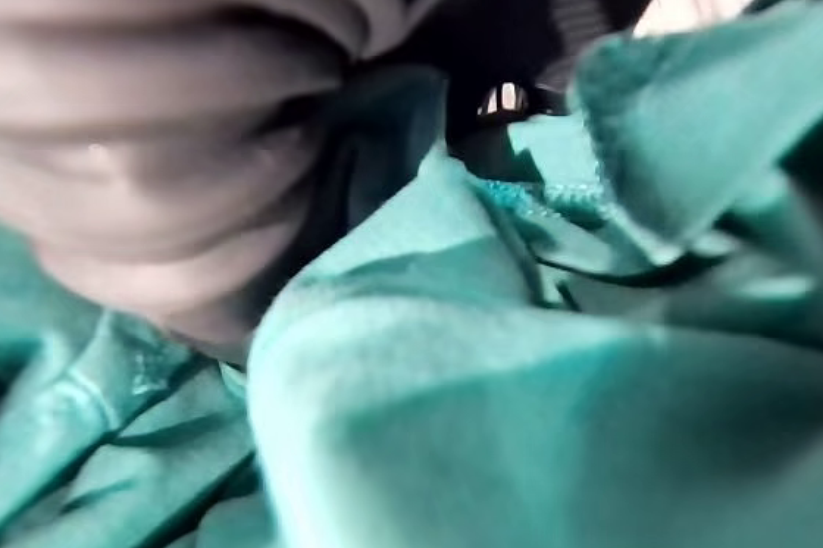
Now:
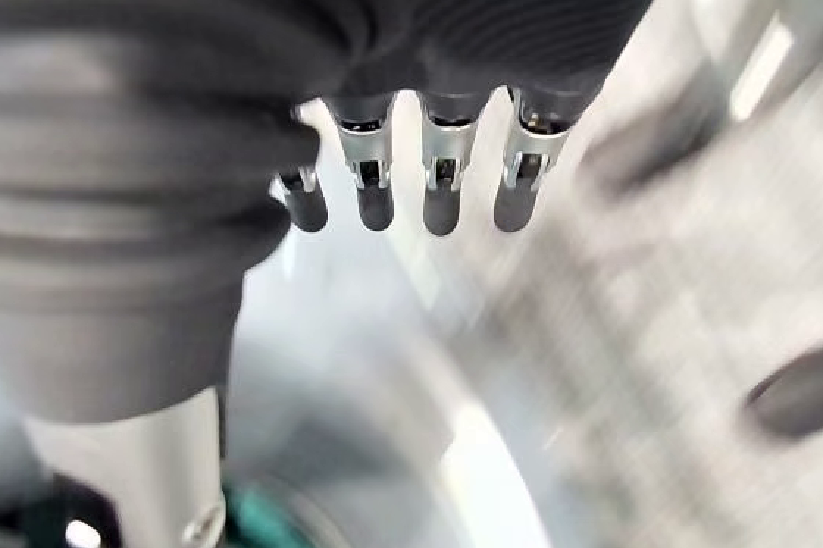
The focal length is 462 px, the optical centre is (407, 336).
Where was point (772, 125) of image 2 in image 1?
out of view
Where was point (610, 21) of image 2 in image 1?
on the gripper
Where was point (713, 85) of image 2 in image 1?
out of view
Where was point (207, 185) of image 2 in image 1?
on the gripper
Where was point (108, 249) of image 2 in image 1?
moved
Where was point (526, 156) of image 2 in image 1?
moved
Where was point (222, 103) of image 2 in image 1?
on the gripper
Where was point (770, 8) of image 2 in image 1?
out of view
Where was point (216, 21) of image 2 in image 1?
on the gripper
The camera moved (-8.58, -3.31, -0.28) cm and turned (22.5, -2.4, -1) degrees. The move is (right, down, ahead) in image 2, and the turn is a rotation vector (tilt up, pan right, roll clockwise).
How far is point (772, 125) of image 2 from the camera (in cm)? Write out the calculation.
Same point in image 1: out of view, so can't triangulate
Estimated depth: about 40.7 cm
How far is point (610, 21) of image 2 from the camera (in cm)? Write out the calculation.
Same point in image 1: it moves with the camera, so can't triangulate
Estimated depth: about 6.9 cm
